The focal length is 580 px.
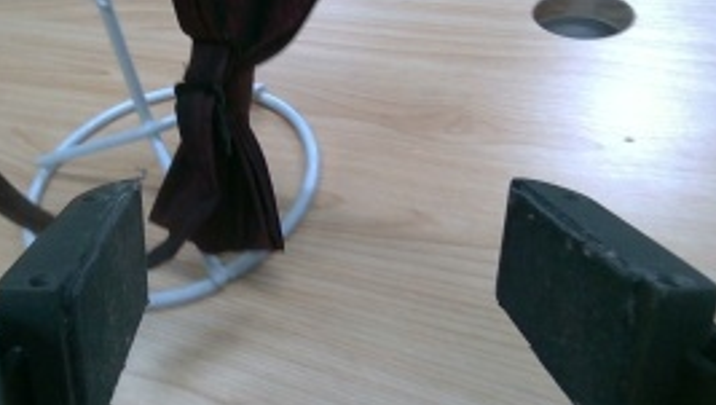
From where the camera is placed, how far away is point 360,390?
0.189m

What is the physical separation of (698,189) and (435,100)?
110mm

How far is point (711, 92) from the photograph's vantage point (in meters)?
0.275

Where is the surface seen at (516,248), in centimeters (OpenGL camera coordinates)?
(2.6, -0.8, -10.4)

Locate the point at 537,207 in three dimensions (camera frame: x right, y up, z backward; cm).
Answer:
(2.8, -0.1, -9.8)

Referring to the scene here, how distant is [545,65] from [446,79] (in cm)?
4.7

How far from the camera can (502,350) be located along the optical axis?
197 mm

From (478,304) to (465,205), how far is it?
4.6 centimetres

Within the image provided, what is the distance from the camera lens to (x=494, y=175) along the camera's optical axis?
0.814ft

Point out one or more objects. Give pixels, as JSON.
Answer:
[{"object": "bow tie", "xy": [229, 97]}]

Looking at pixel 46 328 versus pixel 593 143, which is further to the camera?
pixel 593 143

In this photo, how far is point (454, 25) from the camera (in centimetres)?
32.1

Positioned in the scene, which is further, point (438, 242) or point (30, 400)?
point (438, 242)

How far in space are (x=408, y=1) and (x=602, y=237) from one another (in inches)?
11.03

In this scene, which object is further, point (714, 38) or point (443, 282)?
point (714, 38)

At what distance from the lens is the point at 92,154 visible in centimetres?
27.0

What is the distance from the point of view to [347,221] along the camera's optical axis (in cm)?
23.6

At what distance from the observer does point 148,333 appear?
205mm
